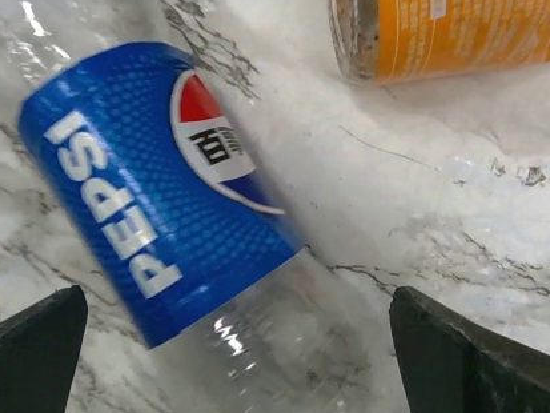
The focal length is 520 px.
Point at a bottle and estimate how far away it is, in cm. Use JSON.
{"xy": [259, 337], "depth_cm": 19.6}
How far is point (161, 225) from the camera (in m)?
0.138
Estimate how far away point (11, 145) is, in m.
0.204
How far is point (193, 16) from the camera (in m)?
0.193
